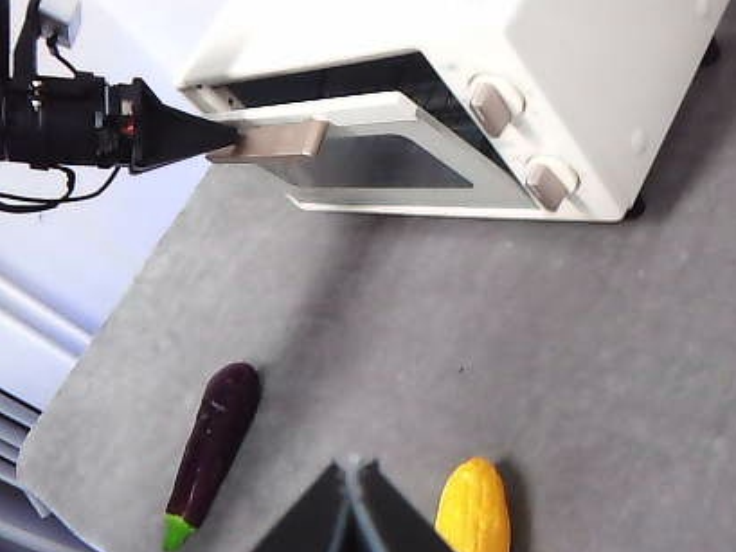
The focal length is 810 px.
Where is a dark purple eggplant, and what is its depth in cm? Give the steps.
Location: (213, 434)
Endpoints: (179, 548), (244, 361)
Apparent span = sqrt((244 - 179)^2 + (548 - 361)^2) = 198 px
Actual span ≈ 16.5 cm
Depth = focal length * actual span / apparent span = 810 * 16.5 / 198 = 67.5 cm
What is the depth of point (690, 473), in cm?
45.5
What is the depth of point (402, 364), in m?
0.64
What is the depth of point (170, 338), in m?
0.87
